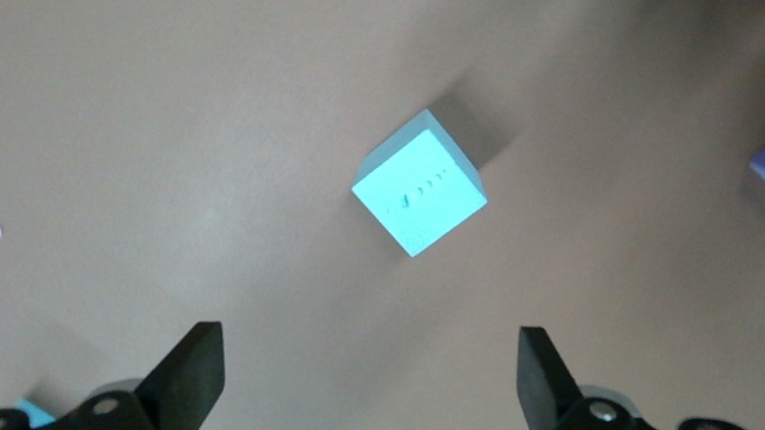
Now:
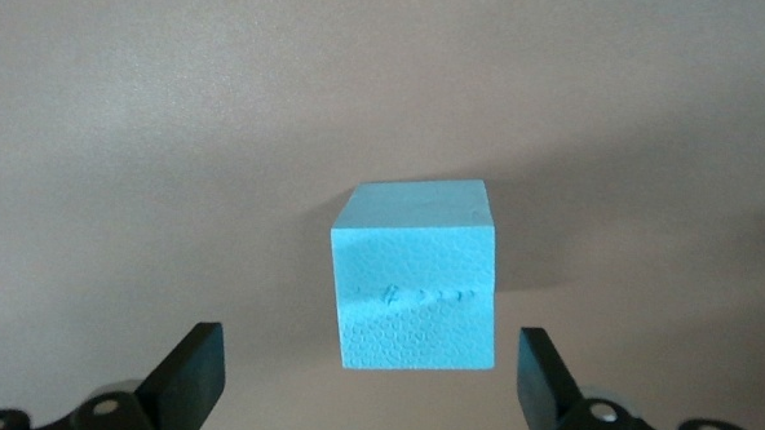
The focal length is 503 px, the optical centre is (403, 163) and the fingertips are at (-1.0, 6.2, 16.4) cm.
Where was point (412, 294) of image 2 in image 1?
[416, 192]
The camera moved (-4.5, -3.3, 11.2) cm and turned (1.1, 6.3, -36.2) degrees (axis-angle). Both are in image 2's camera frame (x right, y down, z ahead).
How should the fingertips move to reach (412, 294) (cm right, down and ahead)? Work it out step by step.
In image 1: (416, 192)
Lens distortion: small
Without the rotation = (416, 192) rotated by (-1.1, -6.3, 36.2) degrees = (341, 186)
Disparity in y = 186 - 294 = -108 px
Pixels from centre = 186 - 163 = 23 px
Depth = (focal length · move down - pixels from centre · move ahead) / disparity = (503 · (-3.3) - 23 · 11.2) / (-108) = (-1659.9 - 257.6) / (-108) = -1917.5 / (-108) = 17.8 cm
Right of the camera = (x - centre x) · depth / focal length = (412 - 403) · 17.8 / 503 = 0.3 cm
Down from the camera = (y - centre y) · depth / focal length = (294 - 163) · 17.8 / 503 = 4.6 cm
From the fingertips = (right, down, depth) - fingertips = (0.3, 4.6, 17.8) - (-1.0, 6.2, 16.4) = (1.3, -1.6, 1.4) cm
Between the fingers? no
